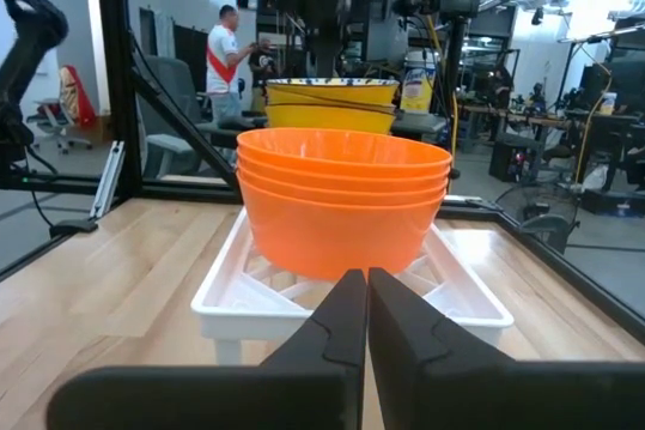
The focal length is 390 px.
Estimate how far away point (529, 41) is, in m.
5.345
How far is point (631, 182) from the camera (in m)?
4.502
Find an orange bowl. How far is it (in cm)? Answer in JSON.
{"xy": [366, 147], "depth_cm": 27.0}
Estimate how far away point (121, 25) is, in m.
0.645
